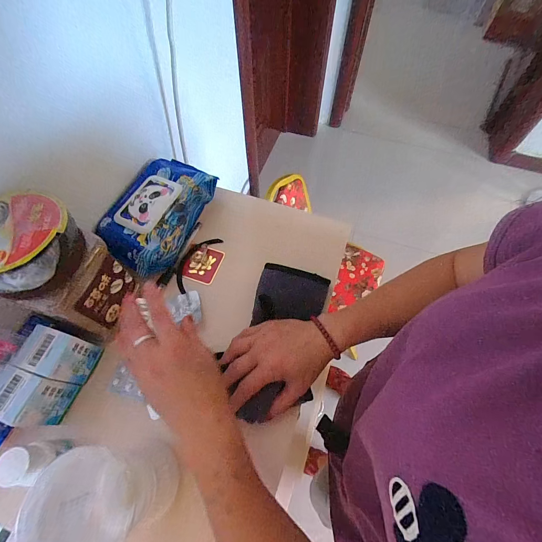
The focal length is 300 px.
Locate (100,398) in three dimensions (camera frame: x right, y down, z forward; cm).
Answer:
(-21.8, 16.3, 37.8)

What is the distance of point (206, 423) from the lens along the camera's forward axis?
0.831 feet

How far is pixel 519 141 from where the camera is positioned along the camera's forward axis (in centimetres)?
146.3

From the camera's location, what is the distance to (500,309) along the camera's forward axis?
0.201 metres

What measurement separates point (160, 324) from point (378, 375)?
0.718 ft

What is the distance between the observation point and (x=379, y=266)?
3.567 feet

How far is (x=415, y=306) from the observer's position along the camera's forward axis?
33.4 cm

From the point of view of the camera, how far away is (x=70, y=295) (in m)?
0.296

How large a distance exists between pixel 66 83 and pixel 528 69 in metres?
1.813

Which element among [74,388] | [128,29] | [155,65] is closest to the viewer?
[74,388]

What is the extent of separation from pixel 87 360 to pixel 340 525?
1.214ft

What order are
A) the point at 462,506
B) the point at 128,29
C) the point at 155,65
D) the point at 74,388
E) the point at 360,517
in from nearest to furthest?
the point at 462,506 → the point at 360,517 → the point at 74,388 → the point at 128,29 → the point at 155,65

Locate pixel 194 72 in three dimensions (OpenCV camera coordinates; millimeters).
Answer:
(-181, -471, 701)

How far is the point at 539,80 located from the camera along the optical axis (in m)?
1.296

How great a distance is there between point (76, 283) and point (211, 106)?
0.666 m

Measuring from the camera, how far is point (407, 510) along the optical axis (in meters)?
0.177

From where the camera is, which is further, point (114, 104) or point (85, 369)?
point (114, 104)

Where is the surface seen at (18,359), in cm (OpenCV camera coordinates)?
(-25.9, 9.1, 30.3)

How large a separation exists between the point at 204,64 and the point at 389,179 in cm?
142.9

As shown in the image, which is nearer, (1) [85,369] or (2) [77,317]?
(2) [77,317]

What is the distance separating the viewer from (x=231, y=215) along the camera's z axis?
47.7cm

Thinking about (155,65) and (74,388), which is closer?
(74,388)

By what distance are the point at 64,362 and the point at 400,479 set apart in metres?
0.330
